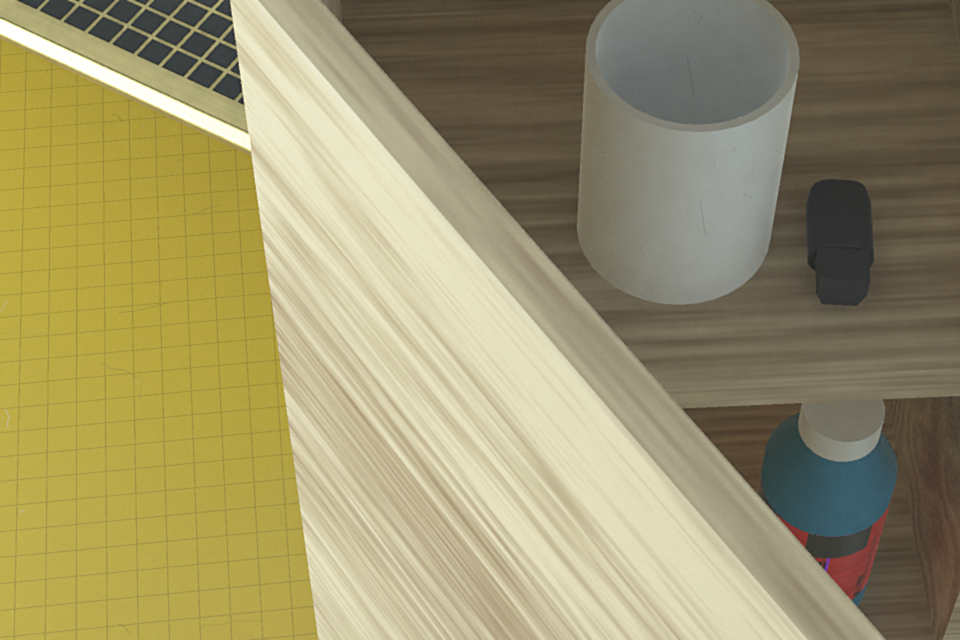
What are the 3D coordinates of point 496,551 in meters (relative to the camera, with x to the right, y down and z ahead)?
(0.004, 0.060, 0.559)

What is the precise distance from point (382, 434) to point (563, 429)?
13.4 cm

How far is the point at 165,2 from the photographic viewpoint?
1359 millimetres

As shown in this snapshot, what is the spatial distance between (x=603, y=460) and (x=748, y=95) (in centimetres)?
27.5

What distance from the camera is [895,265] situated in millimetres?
723

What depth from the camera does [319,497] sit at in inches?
27.47

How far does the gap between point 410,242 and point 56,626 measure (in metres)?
0.664

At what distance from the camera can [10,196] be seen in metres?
1.282

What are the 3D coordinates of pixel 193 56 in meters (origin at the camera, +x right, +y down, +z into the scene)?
(-0.178, -0.164, 1.333)

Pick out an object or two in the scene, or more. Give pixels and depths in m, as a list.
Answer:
- bottle (833, 485): 0.790 m

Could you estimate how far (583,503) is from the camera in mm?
485

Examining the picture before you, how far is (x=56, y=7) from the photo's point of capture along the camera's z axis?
135.7 cm

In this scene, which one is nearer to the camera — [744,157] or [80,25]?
[744,157]

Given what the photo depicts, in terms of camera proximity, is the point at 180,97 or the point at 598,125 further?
the point at 180,97

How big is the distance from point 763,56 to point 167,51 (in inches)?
27.98

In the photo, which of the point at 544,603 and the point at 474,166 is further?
the point at 474,166

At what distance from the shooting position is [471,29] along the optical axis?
2.587ft

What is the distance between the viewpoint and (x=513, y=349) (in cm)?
47.7
